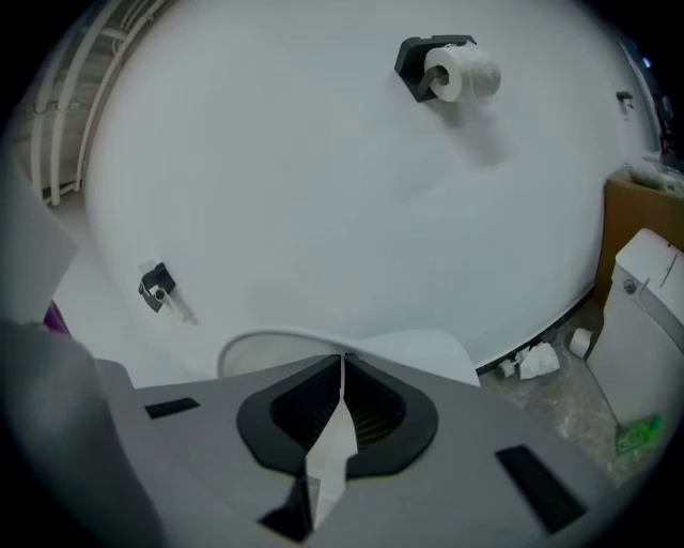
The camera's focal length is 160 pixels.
Q: Distance of the spot at (446, 258) from the lens? No need to be exact.
A: Maybe 352 millimetres.
Q: Could you check if the spot at (301, 262) is closer to the camera than 200 millimetres? Write 1 for yes and 0 for no.
A: 0
Q: I need to know: is the spot at (410, 223) nearer the camera than the spot at (310, 265) is? Write 1 for yes and 0 for no.
A: 1
Q: For this image, determine the depth of the spot at (211, 229). No need to be exact.
A: Around 368 millimetres.
Q: What's the range from the camera to the spot at (471, 217)? No need to be exact.
A: The depth is 304 millimetres.
